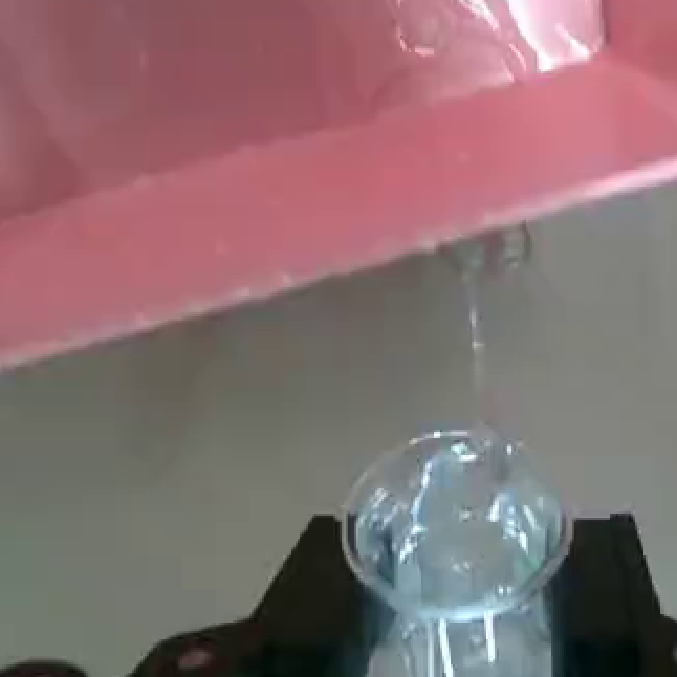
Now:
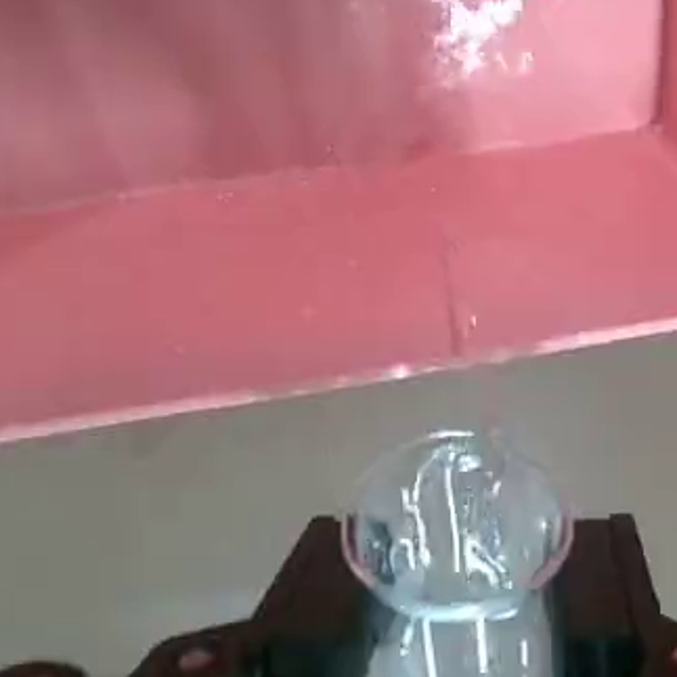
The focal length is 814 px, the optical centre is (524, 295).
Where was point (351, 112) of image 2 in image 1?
[301, 75]
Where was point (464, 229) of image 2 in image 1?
[404, 156]
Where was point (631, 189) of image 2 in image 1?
[580, 99]
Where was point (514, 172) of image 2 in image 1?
[467, 110]
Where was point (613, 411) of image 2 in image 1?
[647, 390]
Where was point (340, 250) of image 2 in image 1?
[282, 191]
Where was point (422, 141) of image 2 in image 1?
[377, 98]
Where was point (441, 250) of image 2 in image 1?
[376, 174]
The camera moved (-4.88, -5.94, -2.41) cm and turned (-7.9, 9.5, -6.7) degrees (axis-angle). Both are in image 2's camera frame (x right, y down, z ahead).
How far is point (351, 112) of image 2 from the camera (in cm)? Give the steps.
Match in image 1: (301, 75)
Lens distortion: small
With the camera's turn undone = (301, 75) rotated by (7.9, -9.5, 6.7) degrees = (169, -106)
Shift in y = -106 - 112 = -218 px
Pixels from centre = -106 - 295 = -401 px
Depth = (focal length · move down - pixels from centre · move ahead) / shift = (814 · (-5.94) - (-401) · (-2.41)) / (-218) = (-4835.16 - 966.41) / (-218) = -5801.57 / (-218) = 26.6 cm
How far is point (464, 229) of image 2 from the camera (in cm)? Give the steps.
Match in image 1: (404, 156)
Lens distortion: small
With the camera's turn undone = (404, 156) rotated by (7.9, -9.5, 6.7) degrees = (280, 7)
Shift in y = 7 - 229 = -222 px
Pixels from centre = 7 - 295 = -288 px
Depth = (focal length · move down - pixels from centre · move ahead) / shift = (814 · (-5.94) - (-288) · (-2.41)) / (-222) = (-4835.16 - 694.08) / (-222) = -5529.24 / (-222) = 24.9 cm
